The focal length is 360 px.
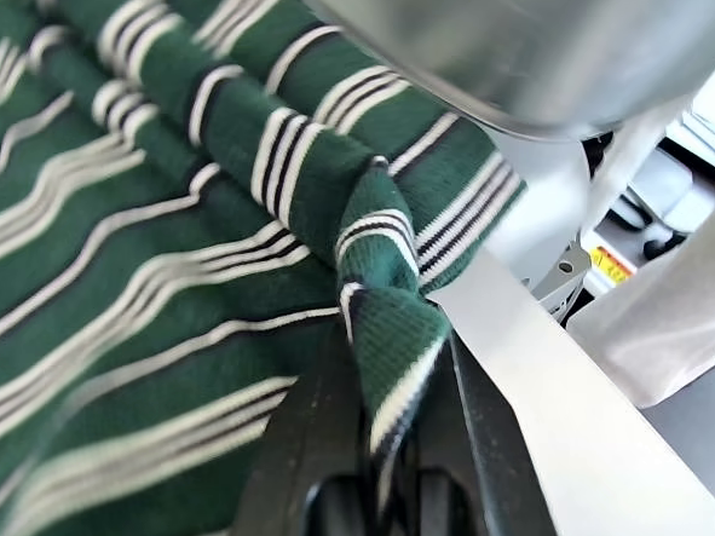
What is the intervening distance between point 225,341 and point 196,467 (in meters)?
0.028

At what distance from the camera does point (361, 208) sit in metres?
0.082

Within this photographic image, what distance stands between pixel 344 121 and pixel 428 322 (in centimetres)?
7.2

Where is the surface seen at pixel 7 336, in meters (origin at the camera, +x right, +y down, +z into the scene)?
(-0.100, 0.020, 0.106)

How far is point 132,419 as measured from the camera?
0.290 feet

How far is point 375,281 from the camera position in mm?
71

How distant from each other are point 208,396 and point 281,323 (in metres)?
0.023

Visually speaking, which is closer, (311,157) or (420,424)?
(420,424)

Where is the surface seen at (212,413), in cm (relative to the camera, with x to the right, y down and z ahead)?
(-3.3, 3.3, 8.2)

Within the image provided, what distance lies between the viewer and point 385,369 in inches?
2.30

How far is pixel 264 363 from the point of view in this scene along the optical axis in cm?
8.8

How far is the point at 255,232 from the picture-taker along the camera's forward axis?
0.112 m

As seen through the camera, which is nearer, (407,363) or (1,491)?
(407,363)

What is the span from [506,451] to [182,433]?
68 mm

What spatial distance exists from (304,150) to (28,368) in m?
0.098

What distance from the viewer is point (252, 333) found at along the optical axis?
0.090 m

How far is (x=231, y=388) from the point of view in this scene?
84 mm

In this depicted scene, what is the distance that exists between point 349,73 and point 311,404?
0.102 meters

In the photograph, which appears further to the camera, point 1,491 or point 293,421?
point 1,491

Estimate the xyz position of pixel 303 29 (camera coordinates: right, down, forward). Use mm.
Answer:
(-18, -78, 125)

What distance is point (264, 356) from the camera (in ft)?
0.289
